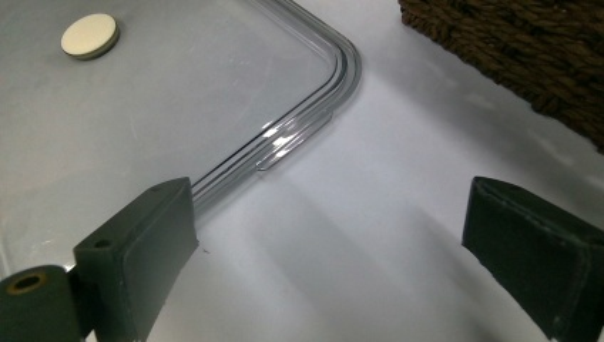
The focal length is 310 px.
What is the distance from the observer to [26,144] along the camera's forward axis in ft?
0.537

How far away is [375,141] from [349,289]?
2.44 inches

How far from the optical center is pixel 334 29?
0.167 metres

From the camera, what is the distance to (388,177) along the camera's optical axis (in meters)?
0.127

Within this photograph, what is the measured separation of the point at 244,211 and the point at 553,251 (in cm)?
10.0

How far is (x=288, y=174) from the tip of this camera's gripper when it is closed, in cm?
2.5

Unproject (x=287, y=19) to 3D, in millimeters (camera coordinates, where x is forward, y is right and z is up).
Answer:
(175, -8, 86)

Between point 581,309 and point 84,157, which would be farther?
point 84,157

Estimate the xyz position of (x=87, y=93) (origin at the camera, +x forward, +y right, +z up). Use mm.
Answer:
(174, -121, 43)

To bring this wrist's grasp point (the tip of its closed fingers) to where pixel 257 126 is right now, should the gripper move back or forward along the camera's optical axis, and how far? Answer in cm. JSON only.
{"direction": "forward", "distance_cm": 3.4}

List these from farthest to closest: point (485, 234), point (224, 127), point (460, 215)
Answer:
point (224, 127) → point (460, 215) → point (485, 234)

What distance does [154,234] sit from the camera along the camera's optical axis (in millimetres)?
71

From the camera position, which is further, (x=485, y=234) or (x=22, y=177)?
(x=22, y=177)

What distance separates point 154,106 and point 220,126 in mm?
42

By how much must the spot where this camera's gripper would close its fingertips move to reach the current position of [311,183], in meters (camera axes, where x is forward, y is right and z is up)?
(0.018, -0.005, 0.001)

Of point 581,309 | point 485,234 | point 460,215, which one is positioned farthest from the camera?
point 460,215

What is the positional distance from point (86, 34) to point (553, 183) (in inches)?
10.05

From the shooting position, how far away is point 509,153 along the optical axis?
0.123 m

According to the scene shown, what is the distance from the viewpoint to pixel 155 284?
72 millimetres

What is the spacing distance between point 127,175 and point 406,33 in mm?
155

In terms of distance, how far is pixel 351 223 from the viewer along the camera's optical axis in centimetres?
12.1

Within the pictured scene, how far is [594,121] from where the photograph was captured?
11.2 cm

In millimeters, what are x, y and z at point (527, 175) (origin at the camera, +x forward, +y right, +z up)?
(119, 87, -2)

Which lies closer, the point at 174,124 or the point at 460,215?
the point at 460,215

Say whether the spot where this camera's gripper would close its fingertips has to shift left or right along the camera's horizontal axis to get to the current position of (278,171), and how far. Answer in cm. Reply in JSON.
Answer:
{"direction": "left", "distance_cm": 1.9}

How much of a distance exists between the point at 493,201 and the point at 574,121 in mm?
77

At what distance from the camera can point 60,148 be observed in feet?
0.521
